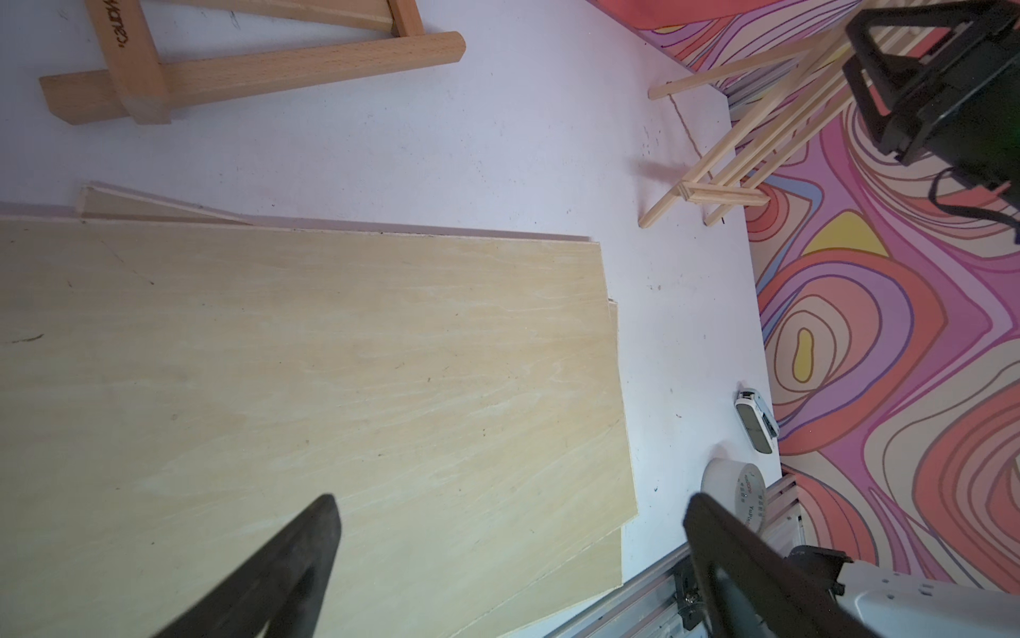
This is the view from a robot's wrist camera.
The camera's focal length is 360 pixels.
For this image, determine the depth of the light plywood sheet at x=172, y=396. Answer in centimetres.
20.7 centimeters.

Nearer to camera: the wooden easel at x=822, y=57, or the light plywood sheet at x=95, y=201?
The light plywood sheet.

